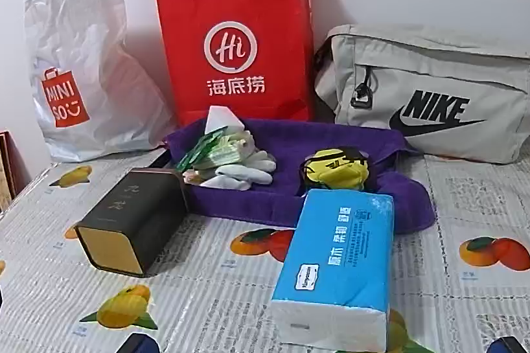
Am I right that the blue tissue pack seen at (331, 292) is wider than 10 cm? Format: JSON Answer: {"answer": false}
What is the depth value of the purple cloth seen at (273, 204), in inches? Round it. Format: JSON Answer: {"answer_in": 17}
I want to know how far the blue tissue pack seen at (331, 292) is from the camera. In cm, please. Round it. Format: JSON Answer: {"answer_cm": 30}
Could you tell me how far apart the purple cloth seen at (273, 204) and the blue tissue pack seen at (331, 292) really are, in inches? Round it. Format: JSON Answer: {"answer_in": 7}
